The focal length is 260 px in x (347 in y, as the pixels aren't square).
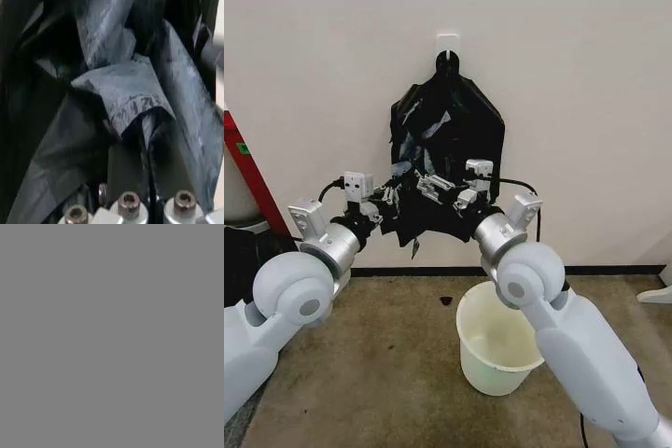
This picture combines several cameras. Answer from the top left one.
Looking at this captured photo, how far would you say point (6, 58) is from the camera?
29.1 centimetres

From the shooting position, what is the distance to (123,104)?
0.393 feet

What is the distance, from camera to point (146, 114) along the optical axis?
4.69 inches

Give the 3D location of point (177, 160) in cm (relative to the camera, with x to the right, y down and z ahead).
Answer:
(2.9, 1.6, 11.2)

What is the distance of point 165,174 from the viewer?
0.10m

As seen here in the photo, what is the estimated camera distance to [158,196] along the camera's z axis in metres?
0.10

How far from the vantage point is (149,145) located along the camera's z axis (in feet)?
0.39

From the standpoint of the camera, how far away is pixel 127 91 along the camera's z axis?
0.406ft

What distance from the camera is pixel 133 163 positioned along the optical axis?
0.360ft

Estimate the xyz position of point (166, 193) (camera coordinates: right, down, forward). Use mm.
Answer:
(21, 23, 96)

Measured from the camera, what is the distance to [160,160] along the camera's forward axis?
111mm
